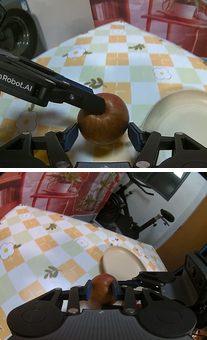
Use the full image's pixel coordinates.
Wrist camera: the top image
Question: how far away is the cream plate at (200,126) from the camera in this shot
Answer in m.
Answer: Roughly 0.171 m

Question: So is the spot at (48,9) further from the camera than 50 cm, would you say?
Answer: Yep

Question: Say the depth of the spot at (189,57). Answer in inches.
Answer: Roughly 12.4 in

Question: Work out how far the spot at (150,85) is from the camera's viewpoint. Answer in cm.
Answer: Roughly 25.6 cm

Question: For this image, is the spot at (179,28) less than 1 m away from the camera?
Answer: Yep

